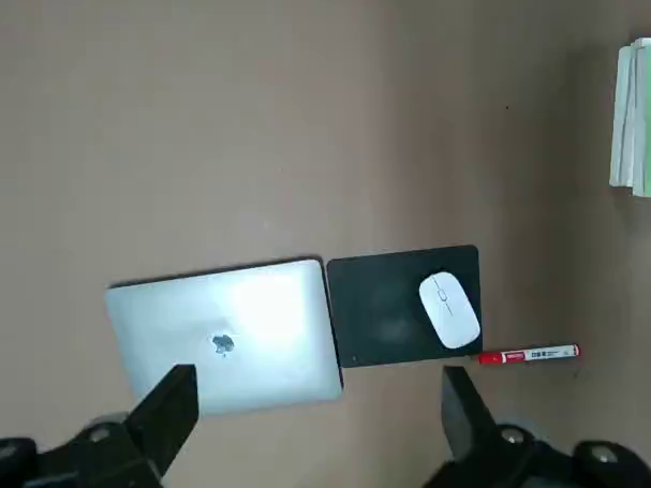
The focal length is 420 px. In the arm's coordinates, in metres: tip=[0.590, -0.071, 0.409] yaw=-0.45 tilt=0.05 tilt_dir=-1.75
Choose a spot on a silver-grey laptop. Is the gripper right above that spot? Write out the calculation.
Silver-grey laptop: at (251, 326)
Spot straight below the gripper: (339, 220)
Gap right in the image ≈ -0.124 m
Gap up in the image ≈ -0.148 m
Image right, in the arm's axes = (cos(yaw), sin(yaw)) = (cos(-0.45), sin(-0.45)) = (0.900, -0.435)
Image up, in the arm's axes = (-sin(yaw), cos(yaw)) = (0.435, 0.900)
Move = gap right · image right + gap up · image up = -0.124 · (0.900, -0.435) + (-0.148) · (0.435, 0.900) = (-0.176, -0.079) m
Target = tip + move = (0.590, -0.071) + (-0.176, -0.079) = (0.414, -0.150) m
Distance to move = √((-0.176)² + (-0.079)²) = 0.193 m
Lined up (within 0.02 m)? 0.193 ≥ 0.02, so no
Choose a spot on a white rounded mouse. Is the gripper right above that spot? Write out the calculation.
White rounded mouse: at (446, 305)
Spot straight below the gripper: (339, 220)
Gap right in the image ≈ 0.143 m
Gap up in the image ≈ -0.112 m
Image right, in the arm's axes = (cos(yaw), sin(yaw)) = (cos(-0.45), sin(-0.45)) = (0.900, -0.435)
Image up, in the arm's axes = (-sin(yaw), cos(yaw)) = (0.435, 0.900)
Move = gap right · image right + gap up · image up = 0.143 · (0.900, -0.435) + (-0.112) · (0.435, 0.900) = (0.080, -0.163) m
Target = tip + move = (0.590, -0.071) + (0.080, -0.163) = (0.670, -0.234) m
Distance to move = √(0.080² + (-0.163)²) = 0.182 m
Lined up (within 0.02 m)? 0.182 ≥ 0.02, so no
